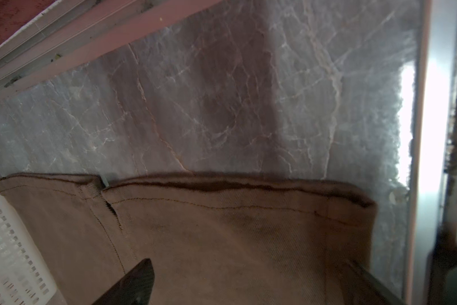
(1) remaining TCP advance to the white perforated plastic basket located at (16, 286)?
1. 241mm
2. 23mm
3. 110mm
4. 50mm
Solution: 3.
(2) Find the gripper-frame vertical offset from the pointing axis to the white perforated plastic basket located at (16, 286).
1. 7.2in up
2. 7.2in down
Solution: 2.
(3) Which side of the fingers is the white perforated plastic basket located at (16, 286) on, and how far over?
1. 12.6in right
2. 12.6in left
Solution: 2.
